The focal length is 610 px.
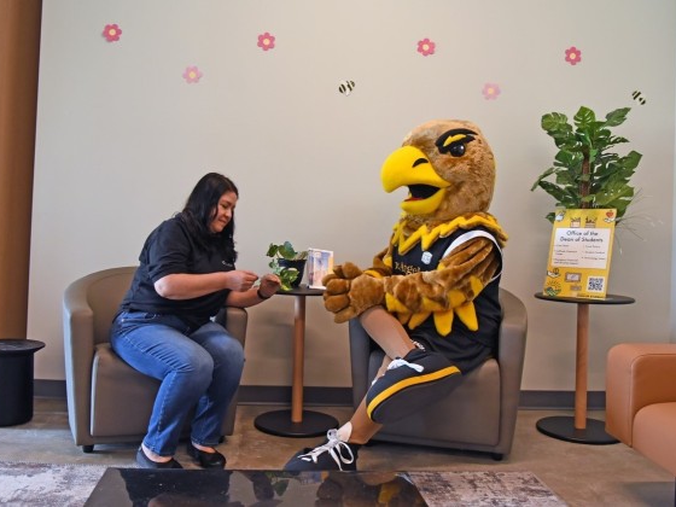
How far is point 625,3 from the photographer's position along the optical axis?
3.18 meters

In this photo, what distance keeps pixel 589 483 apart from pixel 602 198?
122 cm

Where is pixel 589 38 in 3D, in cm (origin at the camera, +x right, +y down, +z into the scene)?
(131, -112, 316)

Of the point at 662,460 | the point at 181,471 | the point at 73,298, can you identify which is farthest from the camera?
the point at 73,298

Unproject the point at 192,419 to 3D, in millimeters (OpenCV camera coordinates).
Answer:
(-564, 643, 2340)

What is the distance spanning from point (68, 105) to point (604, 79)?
2.73m

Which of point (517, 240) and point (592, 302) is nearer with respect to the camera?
point (592, 302)

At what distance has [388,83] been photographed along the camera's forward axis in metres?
3.09

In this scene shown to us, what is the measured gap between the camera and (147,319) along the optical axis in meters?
2.24

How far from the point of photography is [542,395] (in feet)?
10.3

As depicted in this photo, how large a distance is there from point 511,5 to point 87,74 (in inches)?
85.6

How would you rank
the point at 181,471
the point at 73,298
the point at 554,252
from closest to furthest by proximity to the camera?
the point at 181,471 < the point at 73,298 < the point at 554,252

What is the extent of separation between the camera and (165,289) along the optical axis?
2.14 meters

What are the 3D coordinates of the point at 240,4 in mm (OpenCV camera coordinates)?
(-489, -1255, 3044)

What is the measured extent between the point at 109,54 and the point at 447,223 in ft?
6.19

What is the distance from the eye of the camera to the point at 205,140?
3.04 meters

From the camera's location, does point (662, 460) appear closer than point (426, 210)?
Yes

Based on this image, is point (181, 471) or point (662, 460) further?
point (662, 460)

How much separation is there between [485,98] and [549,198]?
61 centimetres

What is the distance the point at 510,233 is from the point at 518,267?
0.59 feet

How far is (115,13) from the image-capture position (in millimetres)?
2995

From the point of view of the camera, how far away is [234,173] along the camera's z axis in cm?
305

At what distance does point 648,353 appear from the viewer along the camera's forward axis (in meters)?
1.94
